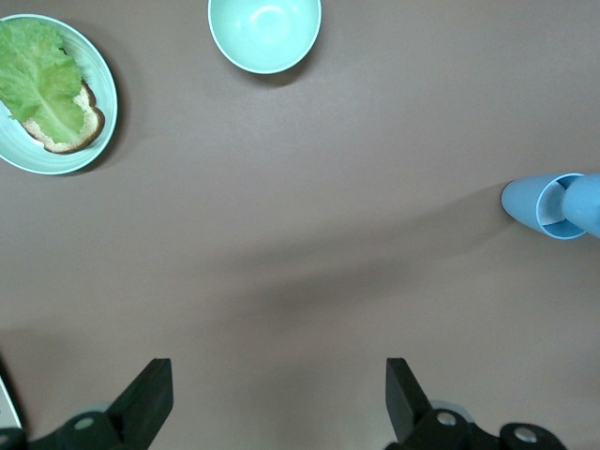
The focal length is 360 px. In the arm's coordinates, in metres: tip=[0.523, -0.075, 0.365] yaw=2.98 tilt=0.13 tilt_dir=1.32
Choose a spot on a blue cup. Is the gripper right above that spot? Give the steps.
Blue cup: at (532, 199)
Where the gripper would land: (298, 216)
Error right in the picture ≈ 0.287 m
Error up in the picture ≈ 0.031 m
Picture right, in the arm's axes = (cos(yaw), sin(yaw)) = (cos(2.98), sin(2.98)) = (-0.987, 0.161)
Picture up, in the arm's axes = (-sin(yaw), cos(yaw)) = (-0.161, -0.987)
Move = error right × picture right + error up × picture up = 0.287 × (-0.987, 0.161) + 0.031 × (-0.161, -0.987) = (-0.288, 0.016) m
New position = tip + move = (0.523, -0.075) + (-0.288, 0.016) = (0.235, -0.059) m
Length of the move = √((-0.288)² + 0.016²) = 0.288 m
Lined up (within 0.02 m)? 0.288 ≥ 0.02, so no
